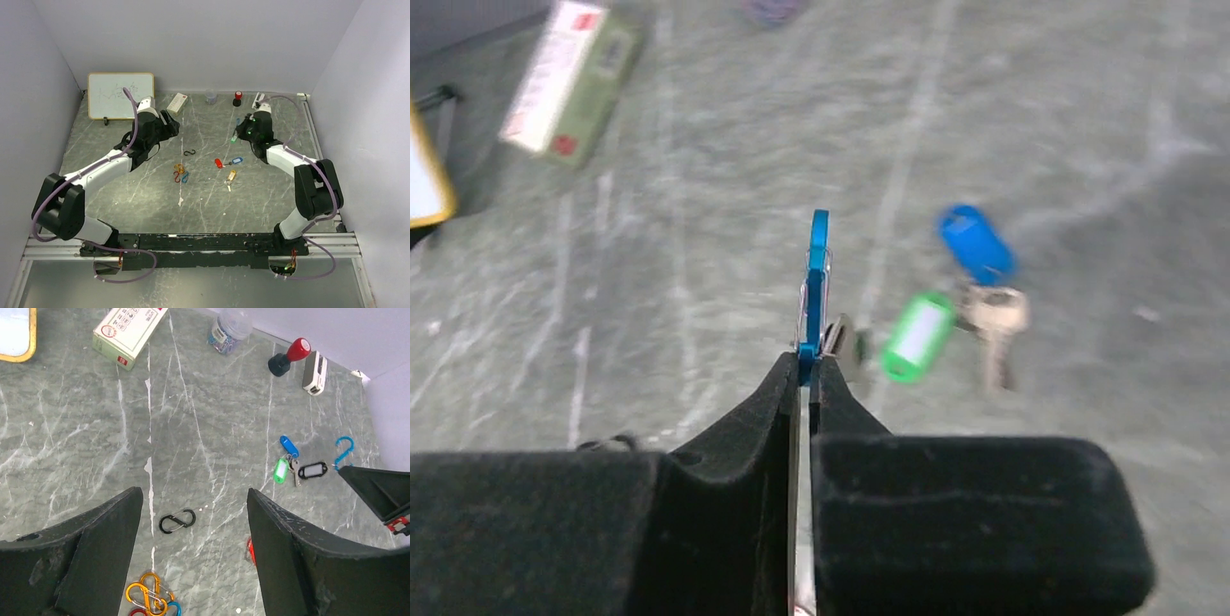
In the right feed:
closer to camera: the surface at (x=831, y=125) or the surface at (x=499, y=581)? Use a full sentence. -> Of the surface at (x=831, y=125) and the surface at (x=499, y=581), nearest the camera position is the surface at (x=499, y=581).
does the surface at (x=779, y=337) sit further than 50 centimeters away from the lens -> no
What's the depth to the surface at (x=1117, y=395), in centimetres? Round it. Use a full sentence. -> Looking through the camera, the surface at (x=1117, y=395) is about 22 centimeters away.
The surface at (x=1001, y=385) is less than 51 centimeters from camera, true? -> yes
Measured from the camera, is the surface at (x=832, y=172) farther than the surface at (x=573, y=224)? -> no
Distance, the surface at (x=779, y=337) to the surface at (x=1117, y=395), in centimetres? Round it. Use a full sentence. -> The straight-line distance between the surface at (x=779, y=337) and the surface at (x=1117, y=395) is 17 centimeters.
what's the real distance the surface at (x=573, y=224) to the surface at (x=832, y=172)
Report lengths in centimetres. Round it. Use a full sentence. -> The surface at (x=573, y=224) and the surface at (x=832, y=172) sit about 21 centimeters from each other.
